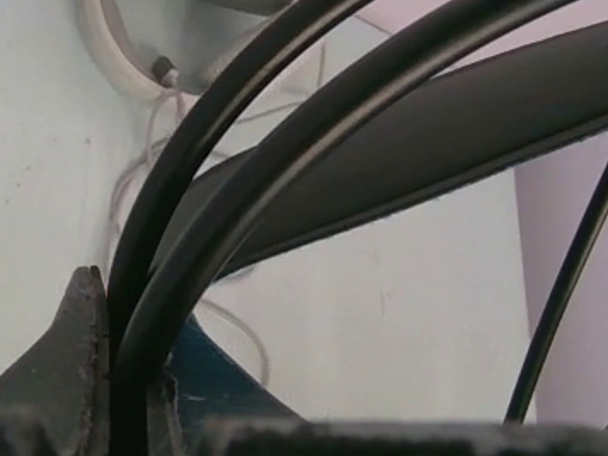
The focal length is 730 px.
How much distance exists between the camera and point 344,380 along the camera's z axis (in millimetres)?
688

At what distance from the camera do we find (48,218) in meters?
0.510

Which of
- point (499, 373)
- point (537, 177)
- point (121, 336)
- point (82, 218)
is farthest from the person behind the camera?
point (537, 177)

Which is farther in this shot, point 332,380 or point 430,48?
point 332,380

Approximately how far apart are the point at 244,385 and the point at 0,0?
520 millimetres

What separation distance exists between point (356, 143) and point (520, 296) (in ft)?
2.772

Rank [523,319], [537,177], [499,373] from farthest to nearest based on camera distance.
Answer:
1. [537,177]
2. [523,319]
3. [499,373]

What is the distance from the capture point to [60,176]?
0.525 meters

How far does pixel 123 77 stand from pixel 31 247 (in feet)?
0.513

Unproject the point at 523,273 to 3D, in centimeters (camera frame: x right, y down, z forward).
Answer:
(25.9, 5.4, 97.3)

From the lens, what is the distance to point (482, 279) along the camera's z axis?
875mm

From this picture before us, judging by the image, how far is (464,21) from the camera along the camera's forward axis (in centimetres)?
8.5

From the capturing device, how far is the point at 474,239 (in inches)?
34.70

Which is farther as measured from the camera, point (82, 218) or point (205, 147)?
point (82, 218)

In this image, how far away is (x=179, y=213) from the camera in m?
0.112

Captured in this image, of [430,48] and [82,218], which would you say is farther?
[82,218]

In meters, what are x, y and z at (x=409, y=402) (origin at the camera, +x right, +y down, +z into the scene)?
(0.095, 0.166, 0.740)

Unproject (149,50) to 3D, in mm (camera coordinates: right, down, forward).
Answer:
(-133, -153, 612)

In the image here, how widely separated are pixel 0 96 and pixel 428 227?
0.485 m

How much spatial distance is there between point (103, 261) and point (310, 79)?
30.8 centimetres

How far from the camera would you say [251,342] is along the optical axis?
24.40 inches

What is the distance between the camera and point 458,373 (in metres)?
0.806

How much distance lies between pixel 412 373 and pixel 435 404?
0.130 feet
